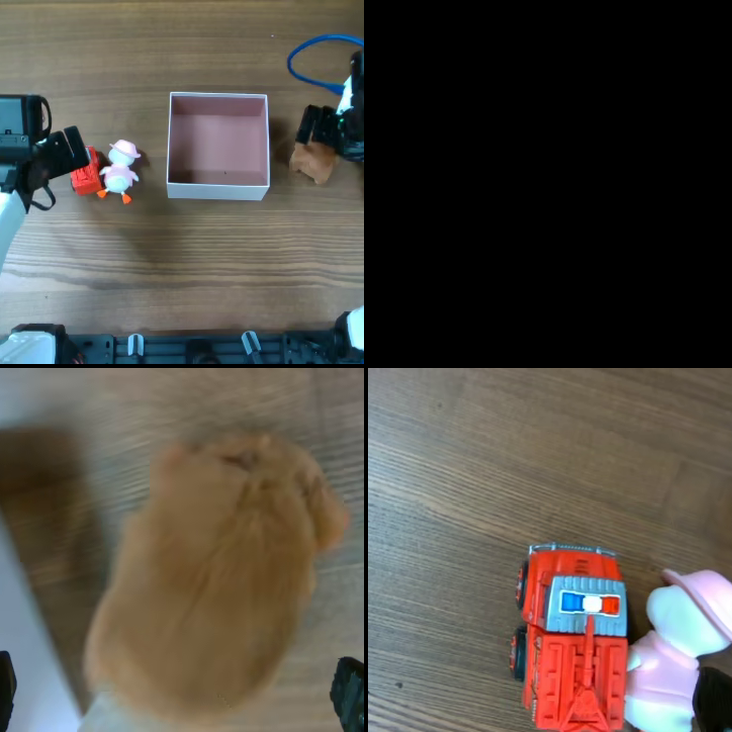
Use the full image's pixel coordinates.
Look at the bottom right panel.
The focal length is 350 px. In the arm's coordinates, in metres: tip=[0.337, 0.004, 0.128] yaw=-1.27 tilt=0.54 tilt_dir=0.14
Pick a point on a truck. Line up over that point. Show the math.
Truck: at (569, 636)
Where the gripper would land: (509, 626)
Gap right in the image ≈ 0.027 m
Gap up in the image ≈ 0.003 m
Image right, in the arm's axes = (cos(yaw), sin(yaw)) = (cos(-1.27), sin(-1.27)) = (0.296, -0.955)
Image up, in the arm's axes = (-sin(yaw), cos(yaw)) = (0.955, 0.296)
Move = gap right × image right + gap up × image up = 0.027 × (0.296, -0.955) + 0.003 × (0.955, 0.296) = (0.011, -0.025) m
Target = tip + move = (0.337, 0.004) + (0.011, -0.025) = (0.348, -0.021) m
Distance to move = √(0.011² + (-0.025)²) = 0.027 m
Already lined up (within 0.02 m)? 0.027 ≥ 0.02, so no
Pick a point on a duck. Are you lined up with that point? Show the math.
Duck: at (683, 652)
Where the gripper would land: (509, 626)
Gap right in the image ≈ 0.101 m
Gap up in the image ≈ -0.011 m
Image right, in the arm's axes = (cos(yaw), sin(yaw)) = (cos(-1.27), sin(-1.27)) = (0.296, -0.955)
Image up, in the arm's axes = (-sin(yaw), cos(yaw)) = (0.955, 0.296)
Move = gap right × image right + gap up × image up = 0.101 × (0.296, -0.955) + (-0.011) × (0.955, 0.296) = (0.019, -0.100) m
Target = tip + move = (0.337, 0.004) + (0.019, -0.100) = (0.356, -0.096) m
Distance to move = √(0.019² + (-0.100)²) = 0.102 m
Lined up (within 0.02 m)? 0.102 ≥ 0.02, so no
